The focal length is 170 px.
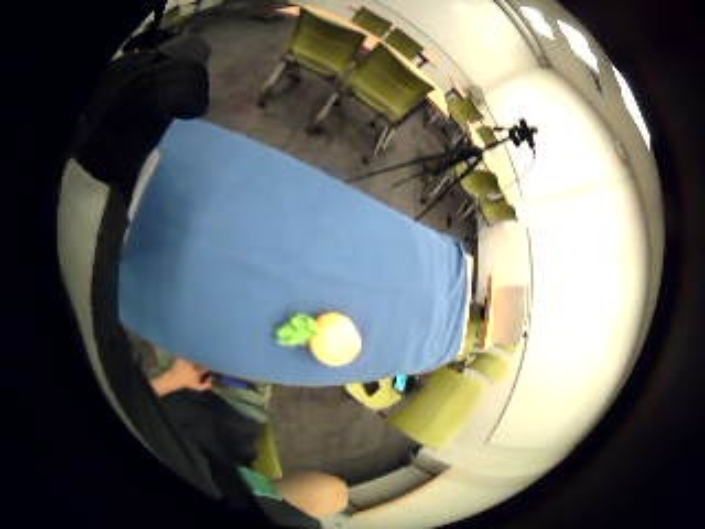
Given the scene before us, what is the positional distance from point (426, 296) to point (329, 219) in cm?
38.1

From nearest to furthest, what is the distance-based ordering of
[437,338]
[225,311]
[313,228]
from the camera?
[225,311]
[313,228]
[437,338]

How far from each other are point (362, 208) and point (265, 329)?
33.9cm

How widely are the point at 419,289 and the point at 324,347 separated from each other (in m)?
0.339

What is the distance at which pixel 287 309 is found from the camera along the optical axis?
28.6 cm

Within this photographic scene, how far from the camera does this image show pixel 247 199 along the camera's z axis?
0.863 ft

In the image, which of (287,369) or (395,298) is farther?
(395,298)

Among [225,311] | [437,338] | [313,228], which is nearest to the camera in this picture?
[225,311]

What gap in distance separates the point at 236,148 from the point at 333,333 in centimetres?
40.5

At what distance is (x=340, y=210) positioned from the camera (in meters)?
0.369

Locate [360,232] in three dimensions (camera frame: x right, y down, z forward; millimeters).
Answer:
(6, -53, 392)

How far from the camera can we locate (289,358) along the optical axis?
0.898 ft

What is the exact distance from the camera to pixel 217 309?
0.710ft

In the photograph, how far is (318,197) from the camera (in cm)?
34.2

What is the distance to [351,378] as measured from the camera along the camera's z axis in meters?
0.336

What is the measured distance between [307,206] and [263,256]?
0.441 ft

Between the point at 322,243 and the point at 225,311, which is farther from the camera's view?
the point at 322,243

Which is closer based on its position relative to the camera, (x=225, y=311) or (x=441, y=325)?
(x=225, y=311)

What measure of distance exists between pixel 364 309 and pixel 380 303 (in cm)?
4.8

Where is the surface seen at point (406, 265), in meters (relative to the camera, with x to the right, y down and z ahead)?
(0.140, 0.031, 0.467)

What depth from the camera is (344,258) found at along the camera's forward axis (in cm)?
36.3

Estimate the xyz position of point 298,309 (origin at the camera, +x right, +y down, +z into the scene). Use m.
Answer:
(-0.113, 0.105, 0.297)

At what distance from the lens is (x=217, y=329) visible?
211 mm
